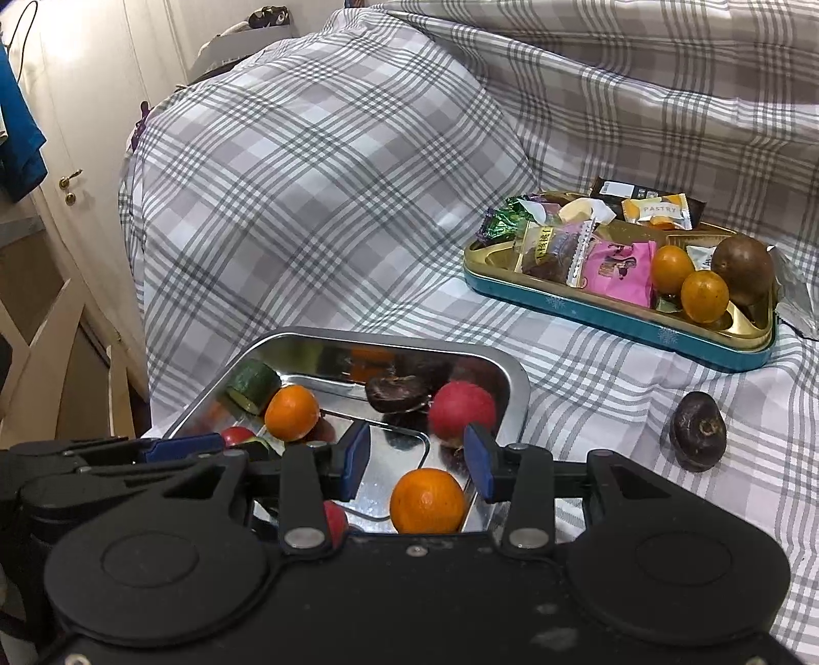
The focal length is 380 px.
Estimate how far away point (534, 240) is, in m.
0.317
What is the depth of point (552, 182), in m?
0.451
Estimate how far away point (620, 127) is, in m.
0.347
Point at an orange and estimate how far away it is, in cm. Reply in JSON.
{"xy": [427, 502], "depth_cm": 17.1}
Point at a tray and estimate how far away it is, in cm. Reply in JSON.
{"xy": [517, 378], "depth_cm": 22.7}
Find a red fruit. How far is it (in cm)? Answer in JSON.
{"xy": [461, 412], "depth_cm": 21.5}
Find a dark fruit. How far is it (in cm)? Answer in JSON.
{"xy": [697, 435], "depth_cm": 16.7}
